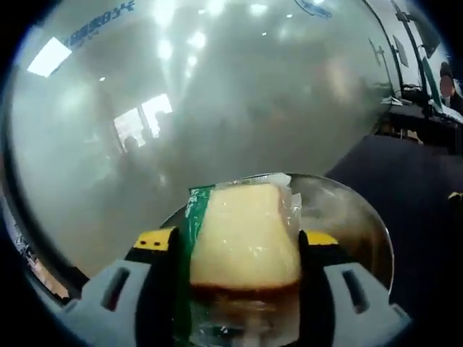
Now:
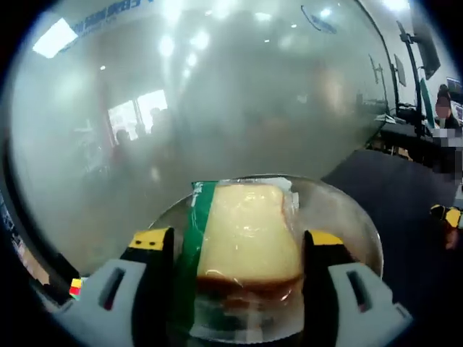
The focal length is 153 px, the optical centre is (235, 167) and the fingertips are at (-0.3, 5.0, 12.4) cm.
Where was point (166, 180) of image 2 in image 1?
[174, 183]
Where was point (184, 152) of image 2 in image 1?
[191, 154]
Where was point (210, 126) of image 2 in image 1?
[216, 126]
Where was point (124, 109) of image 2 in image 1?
[129, 117]
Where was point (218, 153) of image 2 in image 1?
[224, 153]
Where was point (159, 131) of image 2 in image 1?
[166, 134]
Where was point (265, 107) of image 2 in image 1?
[268, 101]
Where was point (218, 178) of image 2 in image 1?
[220, 180]
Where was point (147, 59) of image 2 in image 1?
[144, 64]
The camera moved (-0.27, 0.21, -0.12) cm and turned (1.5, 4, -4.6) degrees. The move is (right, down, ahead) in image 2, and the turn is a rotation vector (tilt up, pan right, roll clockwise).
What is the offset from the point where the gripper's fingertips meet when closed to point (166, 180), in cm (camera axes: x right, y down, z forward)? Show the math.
Match in image 1: (174, 183)
Lens distortion: small
Without the rotation = (174, 183) rotated by (-1.5, -4, 4.6) degrees = (160, 182)
Disparity in x = 160 - 166 = -6 px, too small to triangulate
Depth by eye ≈ 23.5 cm
Right of the camera ≈ -11.4 cm
Down from the camera ≈ 2.1 cm
Offset = (right, down, depth) - fingertips = (-11.4, 2.1, 23.5) - (-0.3, 5.0, 12.4) = (-11.1, -2.9, 11.1) cm
Between the fingers? no
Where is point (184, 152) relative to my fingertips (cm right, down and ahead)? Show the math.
Match in image 1: (191, 154)
Lens distortion: small
Without the rotation = (191, 154) rotated by (-1.5, -4, 4.6) degrees = (180, 154)
Disparity in x = 180 - 184 = -4 px, too small to triangulate
Depth by eye ≈ 23.6 cm
Right of the camera ≈ -8.2 cm
Down from the camera ≈ -2.5 cm
Offset = (right, down, depth) - fingertips = (-8.2, -2.5, 23.6) - (-0.3, 5.0, 12.4) = (-7.9, -7.5, 11.2) cm
Between the fingers? no
